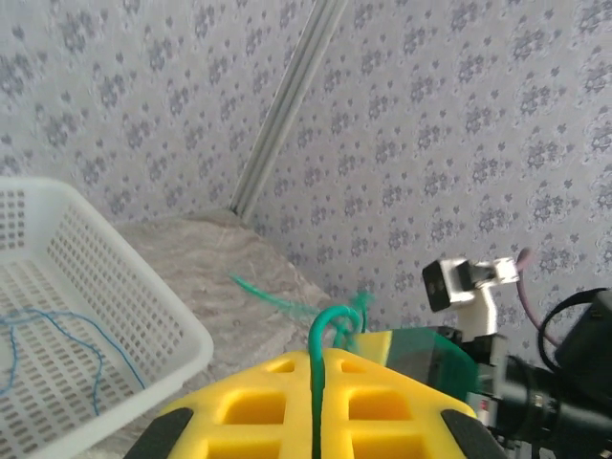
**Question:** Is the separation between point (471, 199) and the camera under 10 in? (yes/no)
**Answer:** no

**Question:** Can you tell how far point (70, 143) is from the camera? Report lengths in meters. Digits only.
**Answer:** 0.521

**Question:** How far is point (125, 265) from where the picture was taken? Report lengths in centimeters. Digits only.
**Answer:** 44.4

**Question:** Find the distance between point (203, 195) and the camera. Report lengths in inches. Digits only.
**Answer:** 32.1

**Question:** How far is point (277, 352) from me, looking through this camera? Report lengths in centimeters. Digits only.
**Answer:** 57.2

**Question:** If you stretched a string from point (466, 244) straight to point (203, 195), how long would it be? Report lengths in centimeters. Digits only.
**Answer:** 54.3

